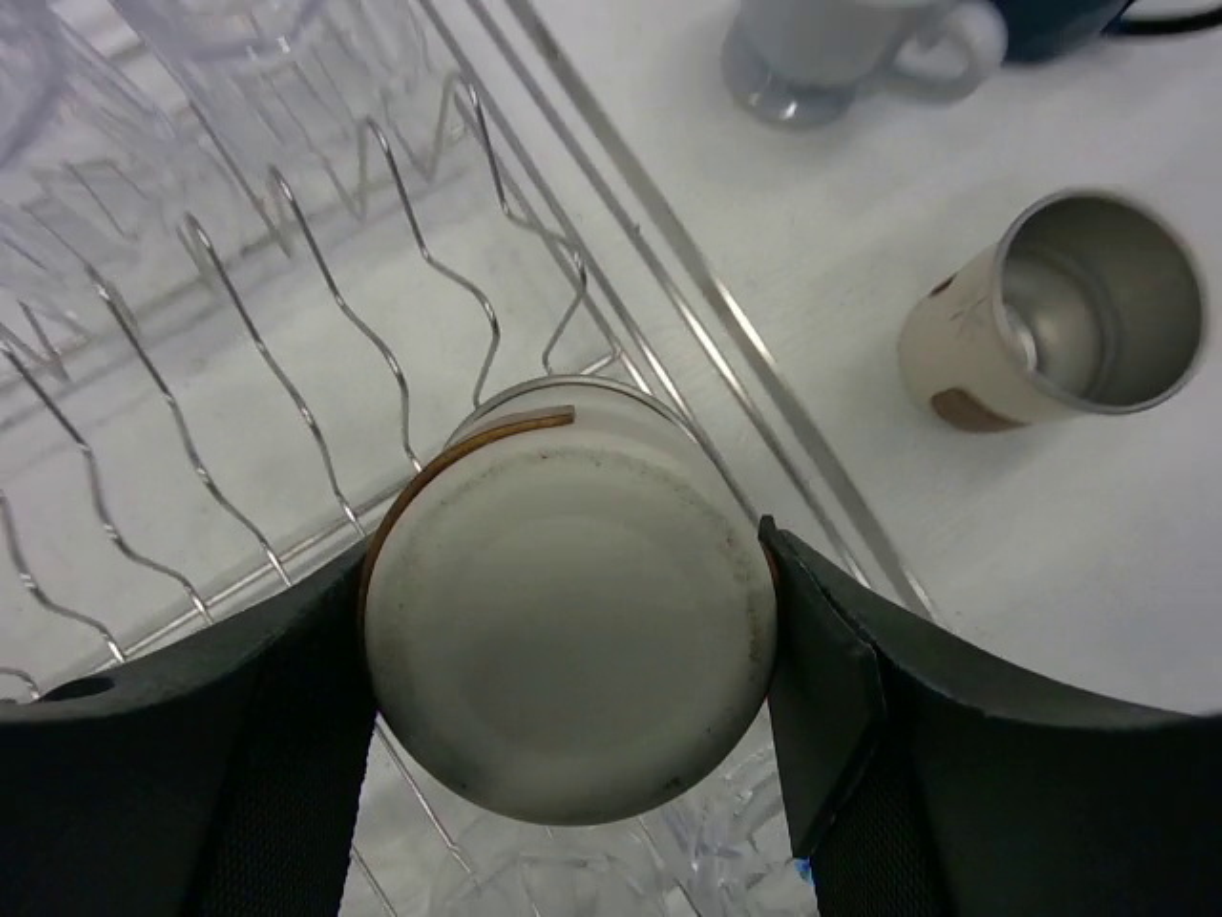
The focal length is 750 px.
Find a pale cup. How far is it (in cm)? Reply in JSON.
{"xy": [569, 640], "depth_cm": 10.9}
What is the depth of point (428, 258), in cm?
30.5
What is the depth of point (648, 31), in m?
0.329
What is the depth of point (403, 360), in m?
0.300
